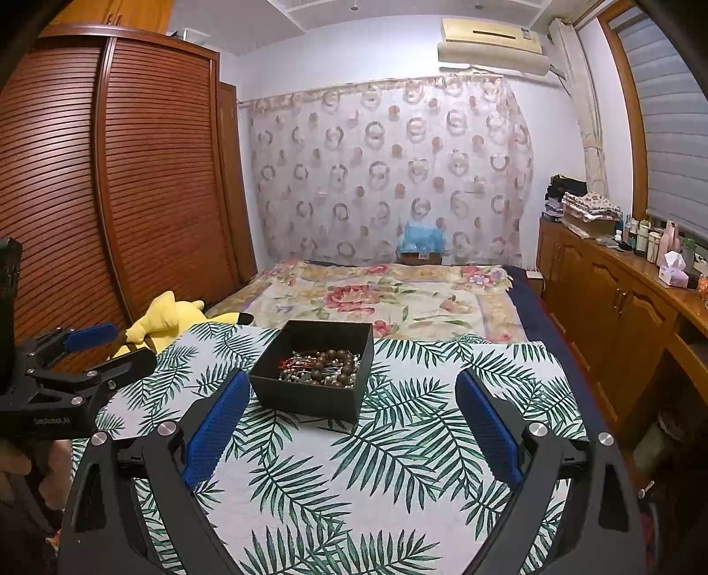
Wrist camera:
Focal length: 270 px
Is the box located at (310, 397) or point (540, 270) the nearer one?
The box located at (310, 397)
